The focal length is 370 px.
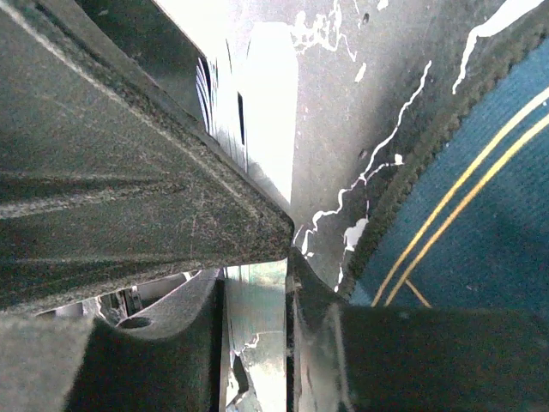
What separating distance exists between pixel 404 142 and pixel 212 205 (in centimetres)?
7.5

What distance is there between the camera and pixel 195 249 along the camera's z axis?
89mm

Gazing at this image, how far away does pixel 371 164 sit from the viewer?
0.14 meters

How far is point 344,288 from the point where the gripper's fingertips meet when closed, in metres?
0.04

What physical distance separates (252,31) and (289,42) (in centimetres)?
4.3

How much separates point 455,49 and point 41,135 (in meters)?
0.10

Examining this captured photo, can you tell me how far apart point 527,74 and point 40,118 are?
0.10m

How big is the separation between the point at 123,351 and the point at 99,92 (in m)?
0.05

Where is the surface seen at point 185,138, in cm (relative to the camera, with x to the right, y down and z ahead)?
(-1.7, -1.3, 7.1)

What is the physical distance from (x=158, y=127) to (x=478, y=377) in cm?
6.1

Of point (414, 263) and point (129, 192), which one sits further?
point (414, 263)

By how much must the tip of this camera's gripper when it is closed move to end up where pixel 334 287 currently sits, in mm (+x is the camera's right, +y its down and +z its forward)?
(34, 18, 23)

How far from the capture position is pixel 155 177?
7.4 cm

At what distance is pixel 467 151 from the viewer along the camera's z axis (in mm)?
98

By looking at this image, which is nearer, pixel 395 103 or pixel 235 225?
pixel 235 225

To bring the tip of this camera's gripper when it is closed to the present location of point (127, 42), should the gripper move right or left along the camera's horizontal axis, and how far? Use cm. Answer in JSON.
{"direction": "left", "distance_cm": 4.3}

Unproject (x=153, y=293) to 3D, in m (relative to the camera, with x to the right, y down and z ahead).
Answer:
(-0.109, 0.079, 0.335)

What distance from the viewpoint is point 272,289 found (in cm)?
9.8

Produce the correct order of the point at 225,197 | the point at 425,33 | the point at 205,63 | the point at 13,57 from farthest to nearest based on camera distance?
the point at 205,63
the point at 425,33
the point at 225,197
the point at 13,57

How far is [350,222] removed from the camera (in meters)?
0.16

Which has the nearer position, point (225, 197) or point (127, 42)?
point (225, 197)

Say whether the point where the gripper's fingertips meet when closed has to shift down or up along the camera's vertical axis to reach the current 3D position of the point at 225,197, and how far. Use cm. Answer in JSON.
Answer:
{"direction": "up", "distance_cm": 2.1}

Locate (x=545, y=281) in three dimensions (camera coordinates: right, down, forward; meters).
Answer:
(0.063, 0.018, 0.085)

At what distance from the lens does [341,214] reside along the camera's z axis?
0.16m

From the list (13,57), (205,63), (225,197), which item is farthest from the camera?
(205,63)

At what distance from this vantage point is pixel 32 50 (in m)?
0.06

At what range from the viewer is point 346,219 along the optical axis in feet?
0.52
